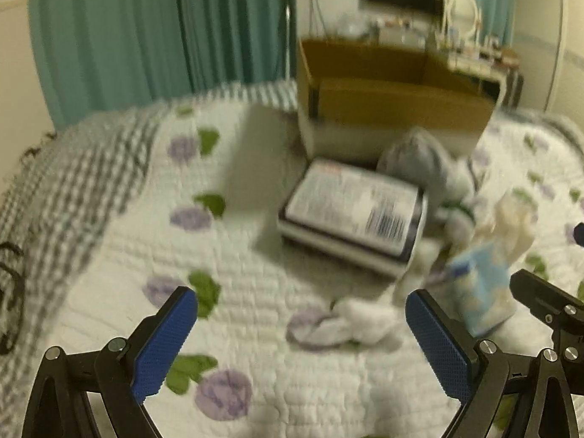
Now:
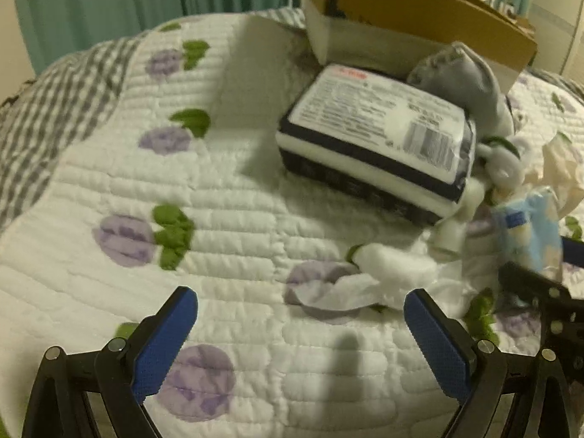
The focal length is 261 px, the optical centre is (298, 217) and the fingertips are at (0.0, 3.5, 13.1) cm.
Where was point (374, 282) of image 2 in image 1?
[348, 323]
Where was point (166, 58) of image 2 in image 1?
[184, 143]
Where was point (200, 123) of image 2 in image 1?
[217, 206]
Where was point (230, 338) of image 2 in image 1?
[248, 365]
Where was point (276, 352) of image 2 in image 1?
[280, 373]
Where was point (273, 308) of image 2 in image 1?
[278, 344]
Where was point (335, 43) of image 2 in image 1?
[319, 141]
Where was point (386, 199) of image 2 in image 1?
[355, 265]
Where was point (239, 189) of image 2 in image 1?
[251, 260]
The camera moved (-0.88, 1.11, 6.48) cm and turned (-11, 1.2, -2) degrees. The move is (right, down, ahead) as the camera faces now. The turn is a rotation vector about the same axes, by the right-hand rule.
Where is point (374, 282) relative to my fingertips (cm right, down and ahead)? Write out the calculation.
In image 1: (348, 323)
Lens distortion: small
Without the rotation = (348, 323) rotated by (11, -1.2, 2) degrees = (337, 269)
Disparity in x = 337 - 374 = -37 px
Pixels from centre = 337 - 298 = 39 px
Depth = (focal length · move right - pixels from centre · move ahead) / disparity = (261 · (-0.88) - 39 · 6.48) / (-37) = (-229.68 - 252.72) / (-37) = -482.4 / (-37) = 13.0 cm
Right of the camera ≈ 4.1 cm
Down from the camera ≈ 3.4 cm
From the fingertips = (right, down, depth) - fingertips = (4.1, 3.4, 13.0) - (0.0, 3.5, 13.1) = (4.1, -0.1, -0.1) cm
Would the fingertips close on that exact spot? maybe
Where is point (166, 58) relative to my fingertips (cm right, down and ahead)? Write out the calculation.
In image 1: (184, 143)
Lens distortion: too large to triangulate
Depth by eye ≈ 20.7 cm
Right of the camera ≈ -13.6 cm
Down from the camera ≈ -16.4 cm
From the fingertips = (right, down, depth) - fingertips = (-13.6, -16.4, 20.7) - (0.0, 3.5, 13.1) = (-13.6, -19.9, 7.6) cm
Would the fingertips close on that exact spot? no
